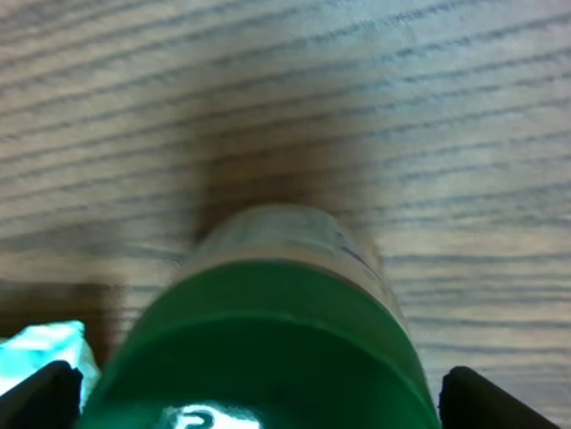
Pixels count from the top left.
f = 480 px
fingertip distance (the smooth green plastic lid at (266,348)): 0.021 m.
